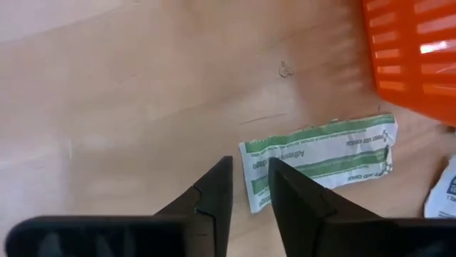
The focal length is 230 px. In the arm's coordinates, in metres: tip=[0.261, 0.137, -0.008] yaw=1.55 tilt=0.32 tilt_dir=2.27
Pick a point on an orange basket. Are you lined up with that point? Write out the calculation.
Orange basket: at (410, 25)
Going straight down, the gripper lands at: (250, 170)
Offset right in the picture ≈ 0.047 m
Offset up in the picture ≈ 0.059 m
Picture right, in the arm's axes = (cos(yaw), sin(yaw)) = (cos(1.55), sin(1.55)) = (0.021, 1.000)
Picture up, in the arm's axes = (-sin(yaw), cos(yaw)) = (-1.000, 0.021)
Move = offset right × picture right + offset up × picture up = 0.047 × (0.021, 1.000) + 0.059 × (-1.000, 0.021) = (-0.058, 0.048) m
Goal = tip + move = (0.261, 0.137) + (-0.058, 0.048) = (0.203, 0.185) m
Length of the move = √((-0.058)² + 0.048²) = 0.075 m
Lined up (within 0.02 m)? 0.075 ≥ 0.02, so no
